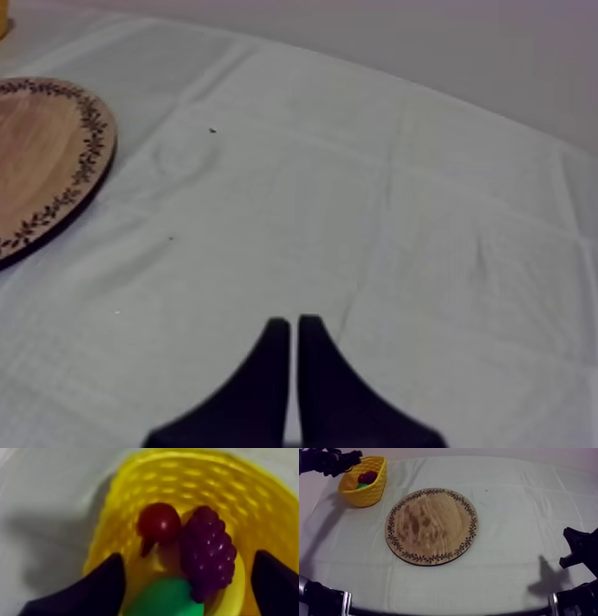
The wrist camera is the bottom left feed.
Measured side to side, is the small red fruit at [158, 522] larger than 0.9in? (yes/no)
yes
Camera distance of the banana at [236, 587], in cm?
Approximately 27.8cm.
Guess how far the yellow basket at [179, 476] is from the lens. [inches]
11.3in from the camera.
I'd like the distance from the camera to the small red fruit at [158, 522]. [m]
0.286m from the camera.
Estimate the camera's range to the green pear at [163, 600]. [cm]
23.4cm.
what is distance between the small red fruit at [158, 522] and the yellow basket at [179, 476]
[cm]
roughly 5.9cm
